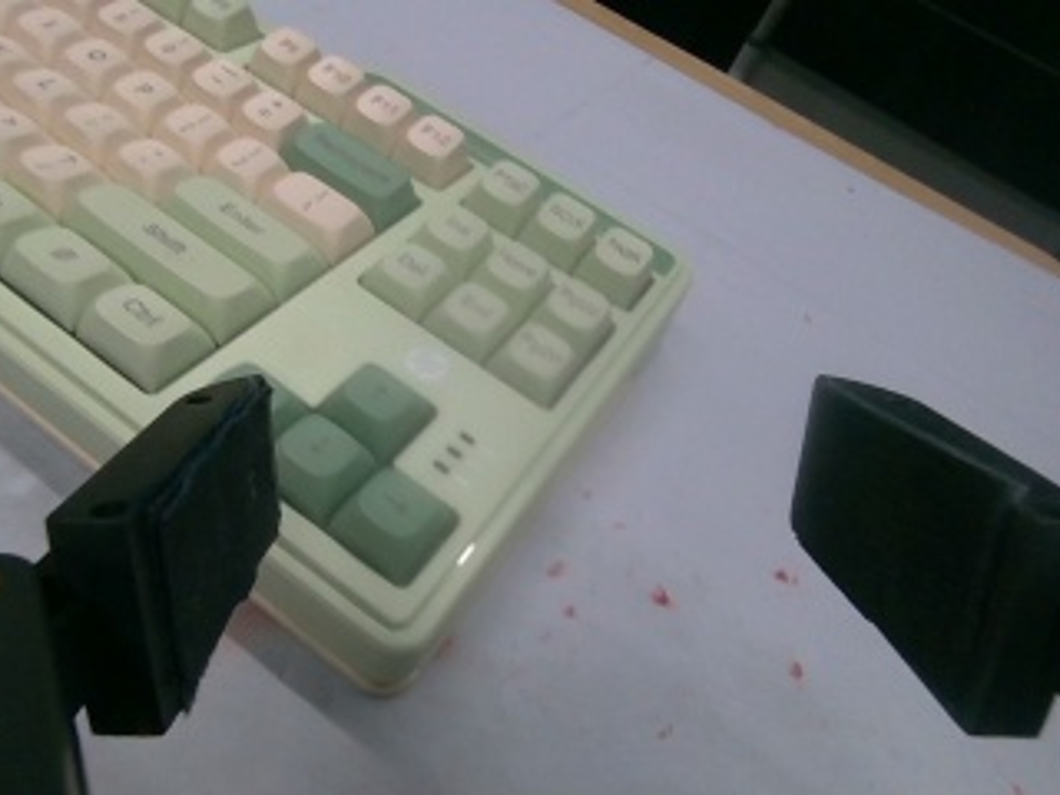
The width across the Ctrl key at (137, 329) works out to 0.9 inches.
